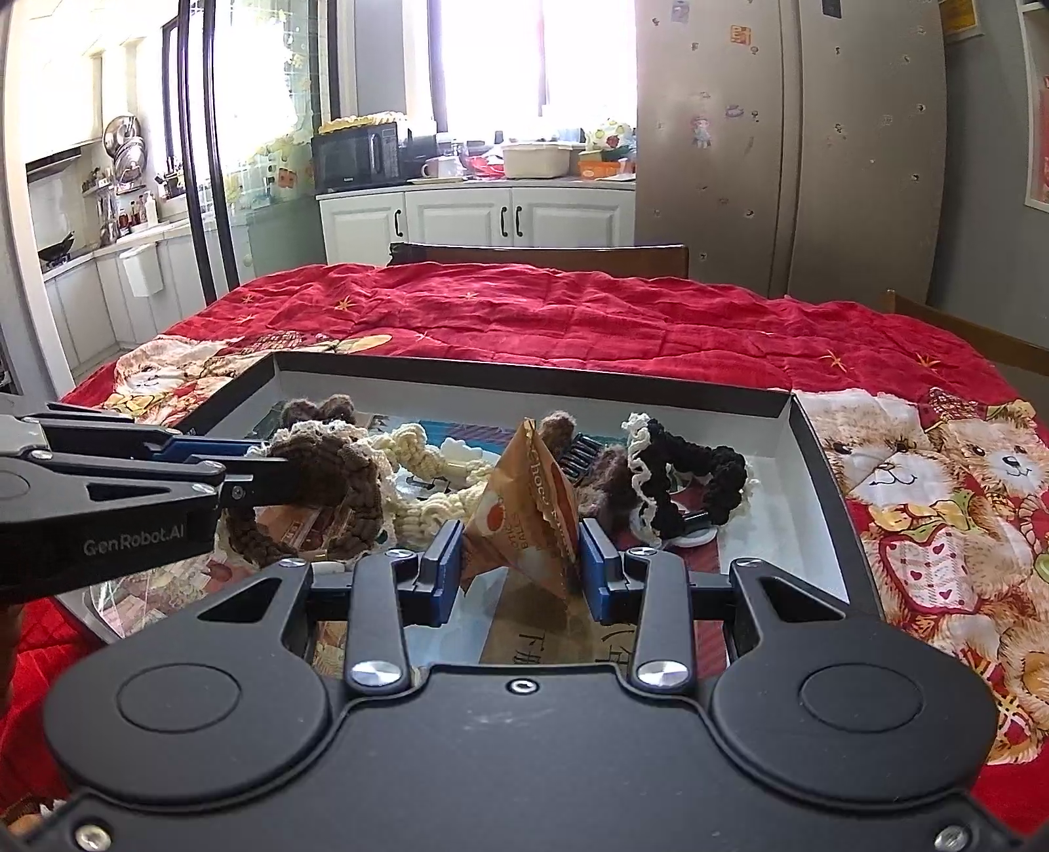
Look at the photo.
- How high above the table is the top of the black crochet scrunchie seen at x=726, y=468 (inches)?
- 1.6 in
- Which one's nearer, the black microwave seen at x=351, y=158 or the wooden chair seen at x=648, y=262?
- the wooden chair
